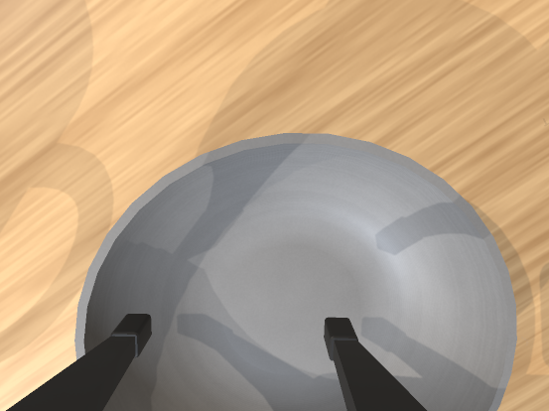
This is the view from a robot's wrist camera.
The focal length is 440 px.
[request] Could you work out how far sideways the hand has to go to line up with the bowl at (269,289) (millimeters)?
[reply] right by 11 mm
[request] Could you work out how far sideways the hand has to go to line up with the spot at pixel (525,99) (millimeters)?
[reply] right by 110 mm
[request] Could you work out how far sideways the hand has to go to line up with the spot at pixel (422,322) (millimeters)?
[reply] right by 73 mm
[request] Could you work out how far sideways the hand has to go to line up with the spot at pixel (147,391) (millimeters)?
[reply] left by 37 mm
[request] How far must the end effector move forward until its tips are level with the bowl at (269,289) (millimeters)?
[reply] roughly 25 mm
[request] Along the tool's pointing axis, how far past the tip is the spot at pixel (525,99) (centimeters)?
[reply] roughly 2.9 cm
